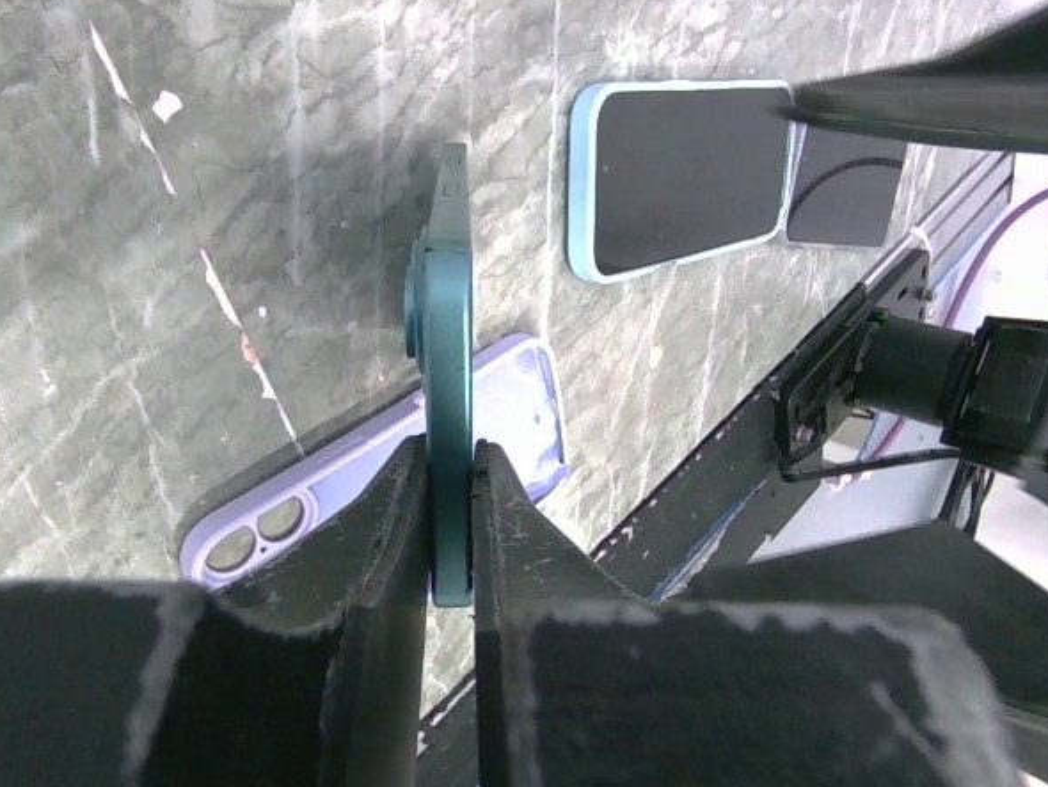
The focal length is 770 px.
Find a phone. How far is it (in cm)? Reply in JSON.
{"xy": [681, 146], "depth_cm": 31.5}
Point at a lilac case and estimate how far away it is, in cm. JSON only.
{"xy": [519, 409], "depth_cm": 30.4}
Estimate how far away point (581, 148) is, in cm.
28.2
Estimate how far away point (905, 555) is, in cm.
16.0
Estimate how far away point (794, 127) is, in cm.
37.4
